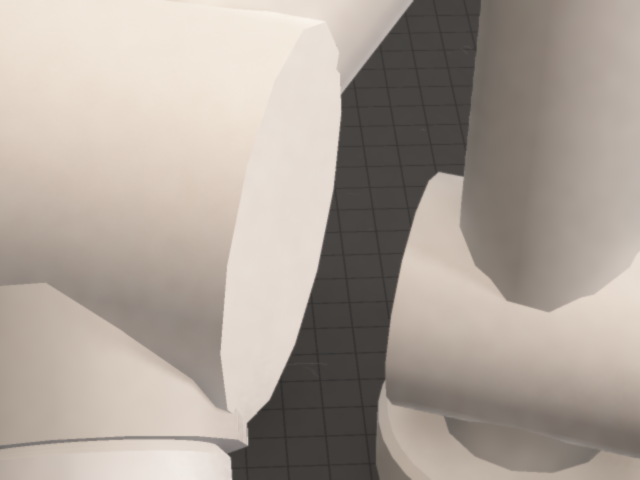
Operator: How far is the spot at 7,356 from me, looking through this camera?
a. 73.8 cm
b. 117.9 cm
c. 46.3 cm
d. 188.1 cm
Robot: c
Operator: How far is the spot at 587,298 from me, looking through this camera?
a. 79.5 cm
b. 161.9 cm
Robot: a
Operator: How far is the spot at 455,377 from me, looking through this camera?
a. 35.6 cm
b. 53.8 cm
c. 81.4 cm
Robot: c
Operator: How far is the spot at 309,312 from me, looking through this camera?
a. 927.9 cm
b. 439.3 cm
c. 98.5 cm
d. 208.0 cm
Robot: c
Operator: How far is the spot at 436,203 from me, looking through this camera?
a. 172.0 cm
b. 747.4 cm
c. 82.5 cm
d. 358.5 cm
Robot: c
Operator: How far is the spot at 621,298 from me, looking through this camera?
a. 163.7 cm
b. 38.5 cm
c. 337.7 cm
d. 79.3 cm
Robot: d
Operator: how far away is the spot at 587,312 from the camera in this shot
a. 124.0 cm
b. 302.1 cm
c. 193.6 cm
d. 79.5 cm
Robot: d
